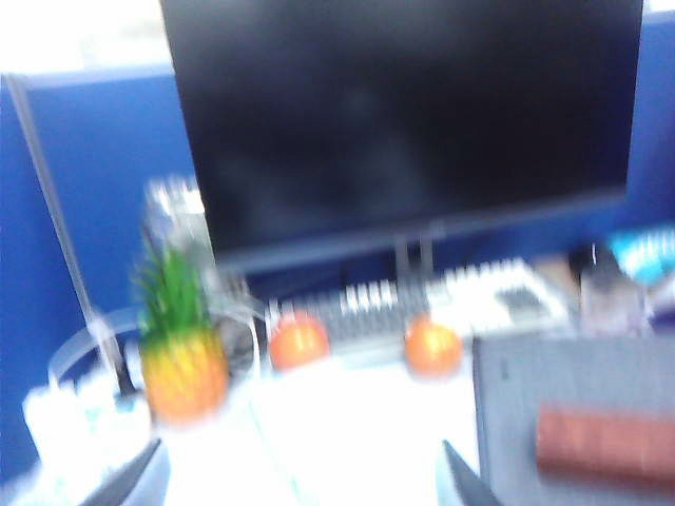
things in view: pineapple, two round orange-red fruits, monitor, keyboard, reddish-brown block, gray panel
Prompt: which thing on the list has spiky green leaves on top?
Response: pineapple

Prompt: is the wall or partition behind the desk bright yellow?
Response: no, it's blue

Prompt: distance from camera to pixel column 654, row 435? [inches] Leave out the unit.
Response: 16

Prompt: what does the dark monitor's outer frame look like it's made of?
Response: it looks like plastic, though the photo is pretty blurry.

